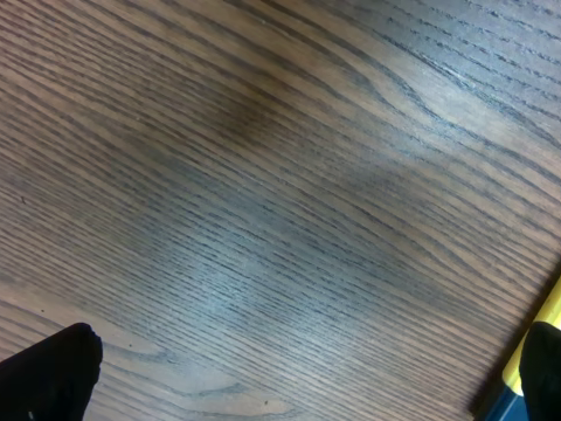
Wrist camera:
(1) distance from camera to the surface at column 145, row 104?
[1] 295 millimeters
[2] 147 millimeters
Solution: 2
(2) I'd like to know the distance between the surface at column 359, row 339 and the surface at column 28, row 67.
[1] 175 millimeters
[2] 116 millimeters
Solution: 1
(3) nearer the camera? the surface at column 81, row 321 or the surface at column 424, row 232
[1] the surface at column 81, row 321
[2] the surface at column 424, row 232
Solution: 2
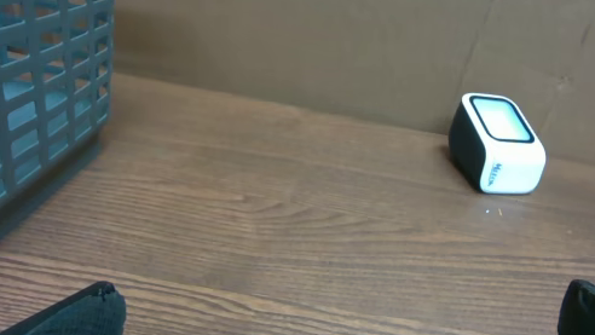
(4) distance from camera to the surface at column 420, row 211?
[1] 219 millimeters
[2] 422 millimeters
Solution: 2
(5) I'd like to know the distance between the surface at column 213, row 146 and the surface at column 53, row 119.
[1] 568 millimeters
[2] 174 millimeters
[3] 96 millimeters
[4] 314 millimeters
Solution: 2
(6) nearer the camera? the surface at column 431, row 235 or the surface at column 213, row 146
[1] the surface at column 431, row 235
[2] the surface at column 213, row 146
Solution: 1
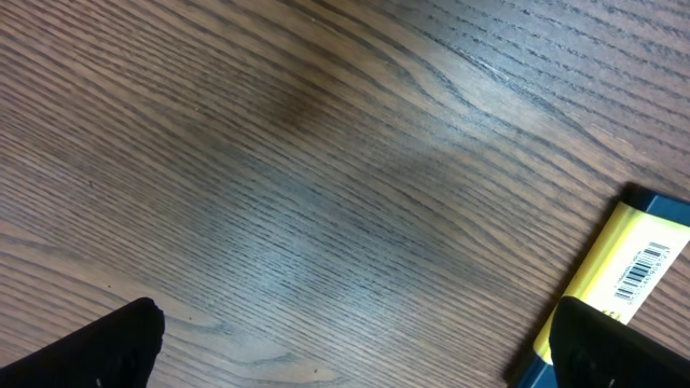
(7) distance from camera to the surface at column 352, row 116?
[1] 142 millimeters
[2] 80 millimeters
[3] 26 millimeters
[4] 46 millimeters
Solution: 1
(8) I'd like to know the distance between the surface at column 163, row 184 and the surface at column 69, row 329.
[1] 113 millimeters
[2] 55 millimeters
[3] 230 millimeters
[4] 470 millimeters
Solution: 1
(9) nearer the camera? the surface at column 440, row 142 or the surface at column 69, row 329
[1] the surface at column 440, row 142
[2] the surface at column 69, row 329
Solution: 1
